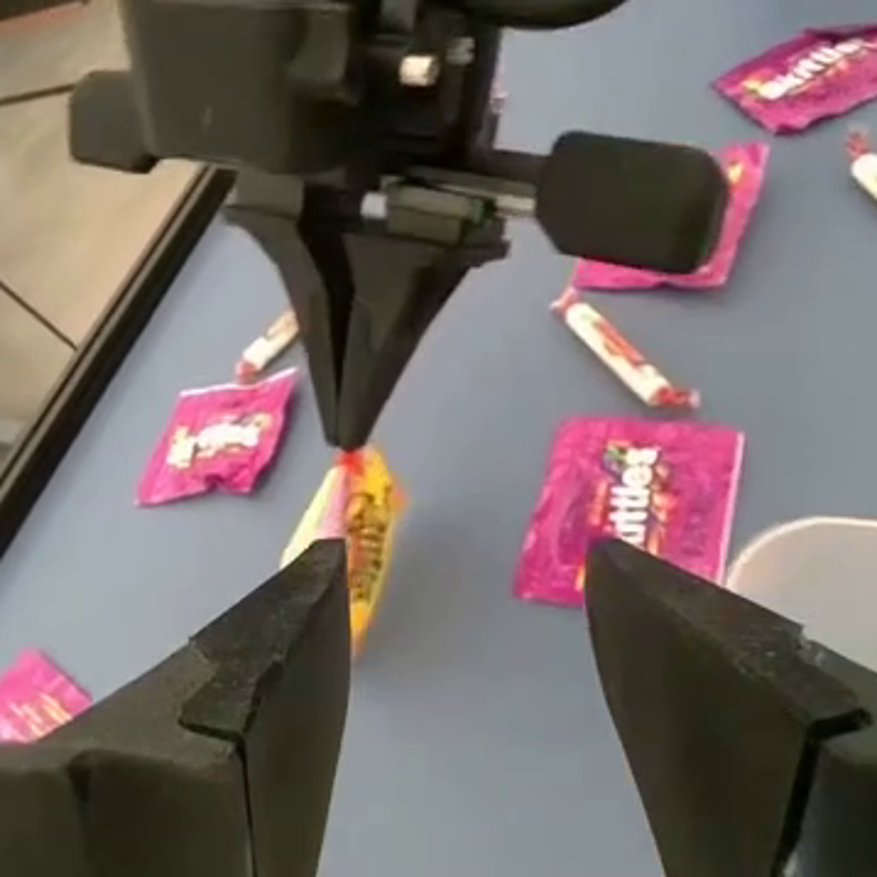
Aligning the TCP with the magenta packet seen at (640,474) requires a shift to the right.
The approach-axis offset between the TCP and the magenta packet seen at (640,474) is nineteen centimetres.
